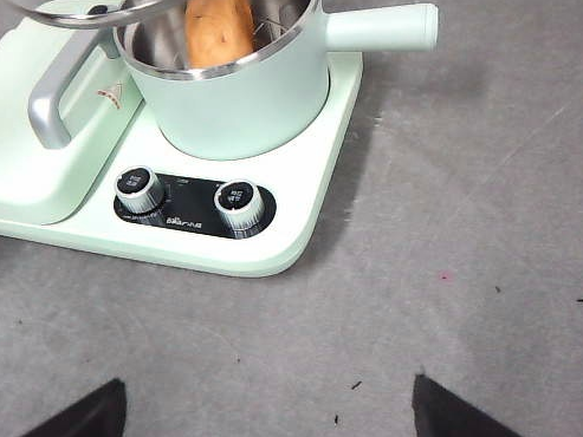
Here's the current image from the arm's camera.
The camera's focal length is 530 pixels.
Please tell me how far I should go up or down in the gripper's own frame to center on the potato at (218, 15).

Go 10.2 centimetres up.

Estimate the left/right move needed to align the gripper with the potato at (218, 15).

Probably 3.7 centimetres to the left.

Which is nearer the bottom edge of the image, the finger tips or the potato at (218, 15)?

The finger tips are closer to the bottom edge than the potato at (218, 15).

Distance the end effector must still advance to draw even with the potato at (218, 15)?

Still 32.2 centimetres.

